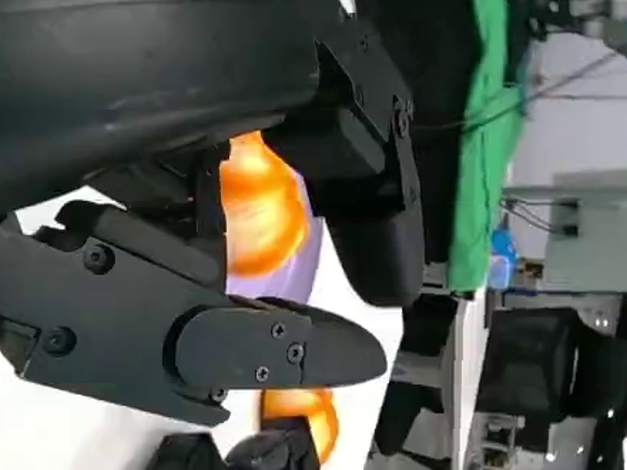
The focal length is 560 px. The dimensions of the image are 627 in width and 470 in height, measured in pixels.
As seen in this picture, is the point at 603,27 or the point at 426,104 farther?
the point at 603,27

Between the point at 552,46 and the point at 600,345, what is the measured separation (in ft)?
3.567

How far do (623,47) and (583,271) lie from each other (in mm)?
550

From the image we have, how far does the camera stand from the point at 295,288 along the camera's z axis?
1.447 ft

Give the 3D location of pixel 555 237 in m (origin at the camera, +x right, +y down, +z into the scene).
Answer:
(0.645, 0.006, 1.480)

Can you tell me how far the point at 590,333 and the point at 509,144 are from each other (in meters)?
0.973

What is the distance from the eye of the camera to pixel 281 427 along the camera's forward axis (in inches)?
12.21

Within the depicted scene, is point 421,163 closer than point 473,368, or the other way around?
point 421,163

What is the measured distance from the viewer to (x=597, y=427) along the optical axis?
18.419ft

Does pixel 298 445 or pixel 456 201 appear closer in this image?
pixel 298 445

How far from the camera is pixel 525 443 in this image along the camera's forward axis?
19.078ft

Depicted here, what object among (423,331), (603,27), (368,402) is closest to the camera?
(368,402)

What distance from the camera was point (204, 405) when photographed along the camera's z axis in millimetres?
115

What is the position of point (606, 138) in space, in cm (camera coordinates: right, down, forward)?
(112.1, -36.9, 211.8)

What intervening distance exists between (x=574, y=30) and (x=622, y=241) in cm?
53.0

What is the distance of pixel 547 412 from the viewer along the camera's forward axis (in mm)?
2064

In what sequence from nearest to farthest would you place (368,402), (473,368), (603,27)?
(368,402)
(603,27)
(473,368)

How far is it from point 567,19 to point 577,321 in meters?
1.180

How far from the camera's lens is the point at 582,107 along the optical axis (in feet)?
6.897

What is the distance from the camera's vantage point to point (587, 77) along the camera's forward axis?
204.5 cm

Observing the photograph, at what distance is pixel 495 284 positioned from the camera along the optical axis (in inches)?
55.56

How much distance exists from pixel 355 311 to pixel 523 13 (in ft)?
2.962

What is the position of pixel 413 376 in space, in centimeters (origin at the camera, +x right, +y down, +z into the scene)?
(24.6, 35.0, 136.4)
